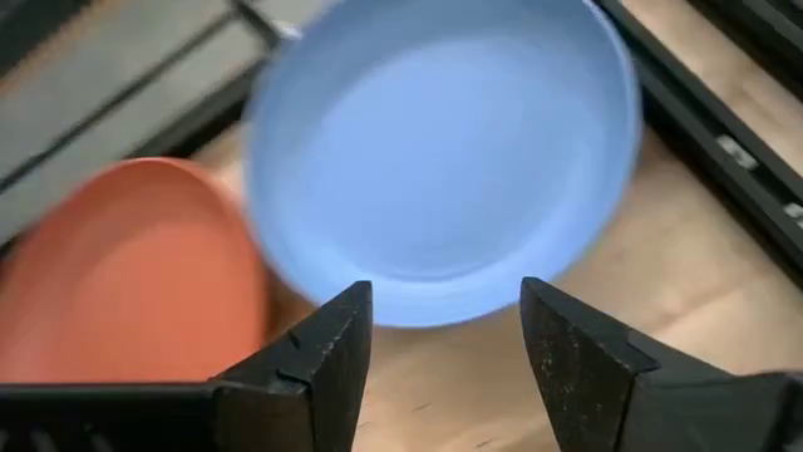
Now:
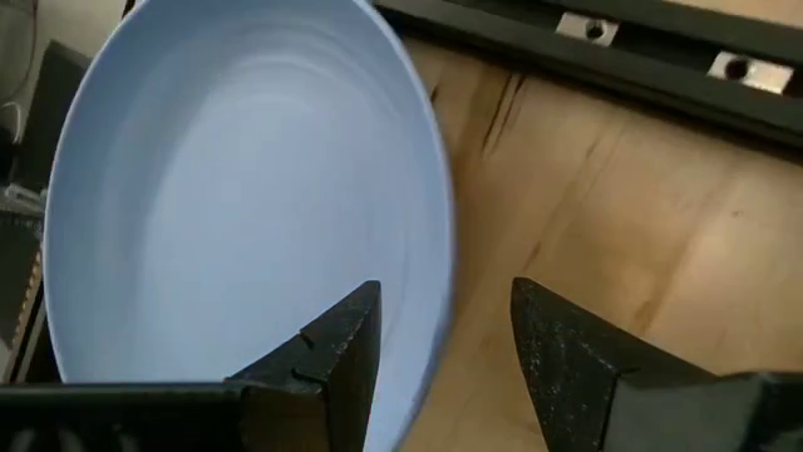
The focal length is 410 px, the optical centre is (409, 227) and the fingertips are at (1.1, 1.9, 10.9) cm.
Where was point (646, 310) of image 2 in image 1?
[662, 320]
